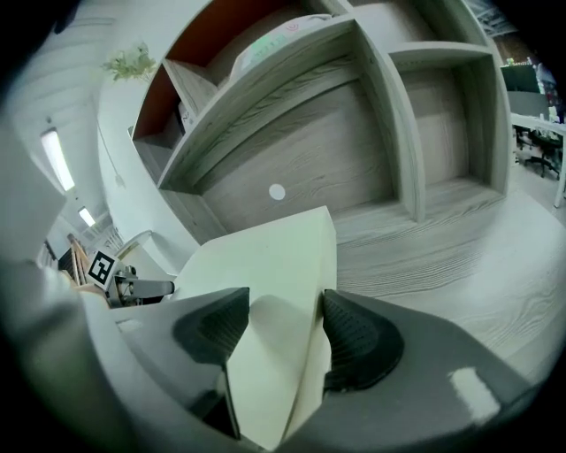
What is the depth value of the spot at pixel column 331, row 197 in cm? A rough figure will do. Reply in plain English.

Approximately 34 cm.

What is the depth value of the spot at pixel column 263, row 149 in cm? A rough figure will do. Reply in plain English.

Approximately 32 cm.

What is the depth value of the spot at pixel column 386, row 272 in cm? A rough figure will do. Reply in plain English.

Approximately 17 cm.

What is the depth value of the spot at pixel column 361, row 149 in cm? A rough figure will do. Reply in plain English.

Approximately 26 cm.

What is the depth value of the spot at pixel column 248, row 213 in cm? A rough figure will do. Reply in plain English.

Approximately 46 cm.

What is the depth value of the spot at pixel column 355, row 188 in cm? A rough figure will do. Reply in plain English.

Approximately 31 cm.

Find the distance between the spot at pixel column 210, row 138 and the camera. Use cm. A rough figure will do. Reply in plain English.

The spot at pixel column 210, row 138 sits about 29 cm away.

